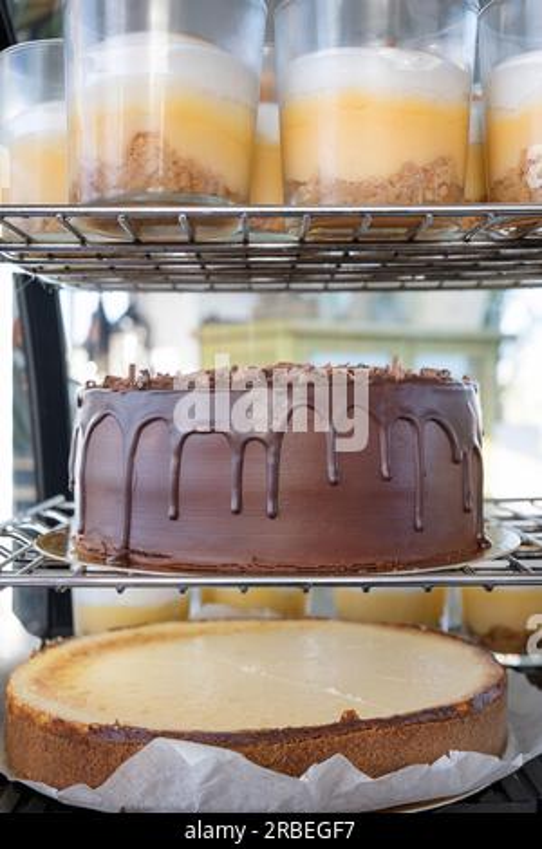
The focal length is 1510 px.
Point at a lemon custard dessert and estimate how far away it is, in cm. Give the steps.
Pixel: (163, 123)
Edge pixels: (73, 138), (255, 107)
Size in the image = √((255 − 73)² + (138 − 107)²) = 185 px
True size ≈ 8.7 cm
Distance = focal length × true size / size in the image = 1510 × 8.7 / 185 = 71.0 cm
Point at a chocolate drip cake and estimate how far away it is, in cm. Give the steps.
Pixel: (279, 475)
Edge pixels: (73, 479), (481, 475)
Size in the image = √((481 − 73)² + (479 − 475)²) = 408 px
True size ≈ 20.9 cm
Distance = focal length × true size / size in the image = 1510 × 20.9 / 408 = 77.4 cm
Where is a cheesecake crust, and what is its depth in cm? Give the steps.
Pixel: (262, 746)
Edge pixels: (6, 743), (504, 728)
Size in the image = √((504 − 6)² + (743 − 728)²) = 498 px
True size ≈ 25.4 cm
Distance = focal length × true size / size in the image = 1510 × 25.4 / 498 = 77.0 cm
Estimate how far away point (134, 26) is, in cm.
69.7
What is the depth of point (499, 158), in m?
0.741
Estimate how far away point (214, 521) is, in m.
0.764
